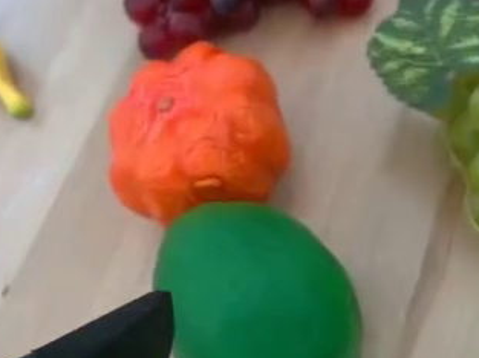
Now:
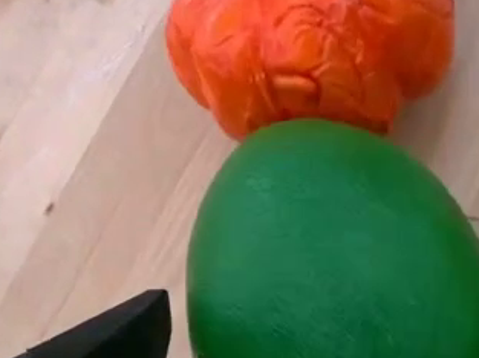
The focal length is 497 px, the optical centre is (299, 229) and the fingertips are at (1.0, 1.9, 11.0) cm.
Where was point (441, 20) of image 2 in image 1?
[282, 132]
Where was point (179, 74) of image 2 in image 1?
[120, 194]
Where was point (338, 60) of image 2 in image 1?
[231, 164]
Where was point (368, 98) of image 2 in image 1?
[252, 183]
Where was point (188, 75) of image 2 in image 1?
[130, 194]
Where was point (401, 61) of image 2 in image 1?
[266, 159]
